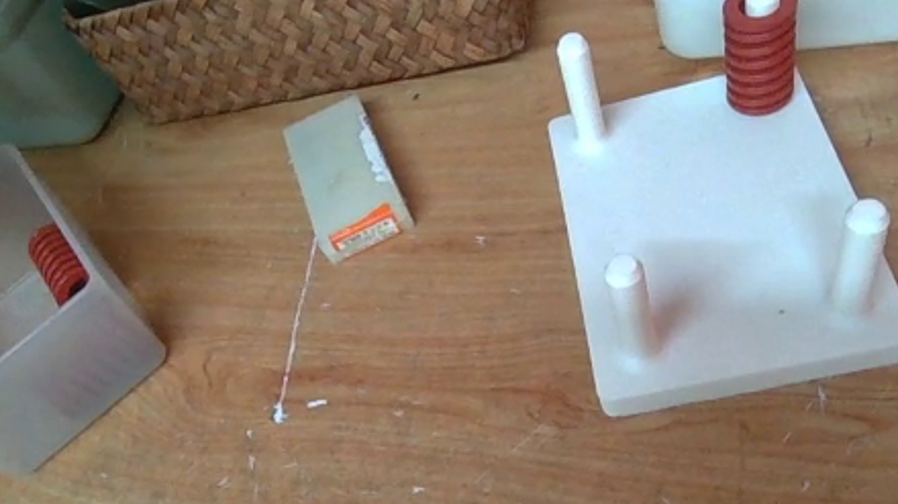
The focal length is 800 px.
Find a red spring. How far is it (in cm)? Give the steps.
Location: (758, 41)
Endpoints: (725, 49), (794, 49)
Size in the image = 794 - 725 = 69 px
Actual size ≈ 2.9 cm
Depth = focal length · actual size / size in the image = 800 · 2.9 / 69 = 33.6 cm
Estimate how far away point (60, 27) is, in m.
0.476
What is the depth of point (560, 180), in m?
0.378
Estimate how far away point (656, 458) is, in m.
0.307
